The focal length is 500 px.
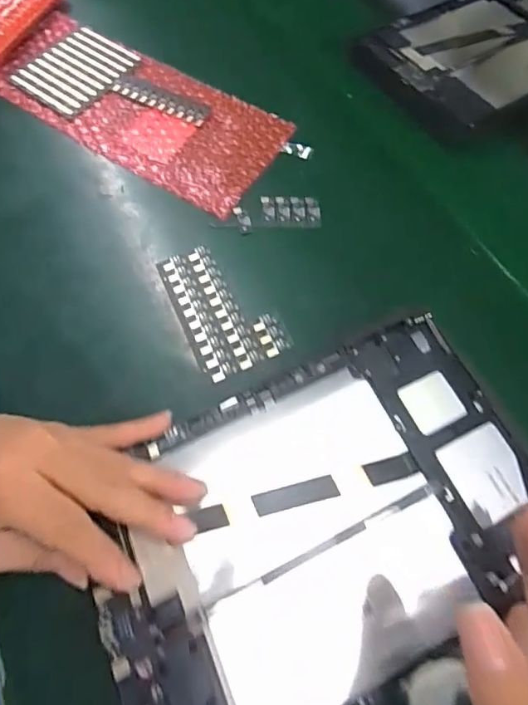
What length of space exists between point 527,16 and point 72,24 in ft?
1.515

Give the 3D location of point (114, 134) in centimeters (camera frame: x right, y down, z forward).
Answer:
(-12.8, -18.8, 39.5)

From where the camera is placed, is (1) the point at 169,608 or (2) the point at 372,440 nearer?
(1) the point at 169,608

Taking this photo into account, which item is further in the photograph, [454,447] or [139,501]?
[454,447]

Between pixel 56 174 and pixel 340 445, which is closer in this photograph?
pixel 340 445

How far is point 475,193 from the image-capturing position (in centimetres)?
39.2

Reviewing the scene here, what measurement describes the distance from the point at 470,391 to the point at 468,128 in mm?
229

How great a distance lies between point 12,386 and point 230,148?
0.243 metres

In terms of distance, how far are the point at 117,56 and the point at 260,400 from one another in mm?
351

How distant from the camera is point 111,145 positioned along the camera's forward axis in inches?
15.46

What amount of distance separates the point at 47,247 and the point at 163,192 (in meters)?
0.099

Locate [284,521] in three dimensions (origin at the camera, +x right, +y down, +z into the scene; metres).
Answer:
(0.010, 0.084, 0.298)

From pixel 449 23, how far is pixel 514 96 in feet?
0.357

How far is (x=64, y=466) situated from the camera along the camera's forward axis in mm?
257

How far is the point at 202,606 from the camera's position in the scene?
28.0cm

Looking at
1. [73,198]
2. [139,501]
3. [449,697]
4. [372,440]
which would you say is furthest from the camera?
[73,198]

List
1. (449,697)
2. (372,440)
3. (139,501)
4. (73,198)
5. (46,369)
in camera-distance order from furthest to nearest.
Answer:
(73,198) > (46,369) > (372,440) > (139,501) > (449,697)

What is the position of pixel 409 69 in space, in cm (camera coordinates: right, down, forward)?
(13.5, -26.2, 42.0)

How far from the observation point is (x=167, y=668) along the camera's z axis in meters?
0.272

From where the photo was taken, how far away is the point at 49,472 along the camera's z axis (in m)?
0.253

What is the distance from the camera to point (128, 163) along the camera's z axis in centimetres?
39.0

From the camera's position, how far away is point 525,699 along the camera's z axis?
181mm

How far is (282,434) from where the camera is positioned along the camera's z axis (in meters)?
0.311
